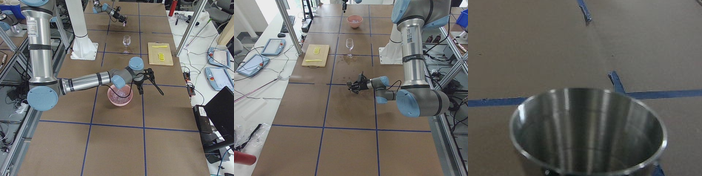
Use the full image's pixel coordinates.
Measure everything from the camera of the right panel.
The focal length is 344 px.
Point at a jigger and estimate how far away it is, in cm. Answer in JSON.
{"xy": [588, 151], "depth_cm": 22.2}
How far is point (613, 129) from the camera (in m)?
0.221
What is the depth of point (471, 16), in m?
0.472
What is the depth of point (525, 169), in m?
0.185
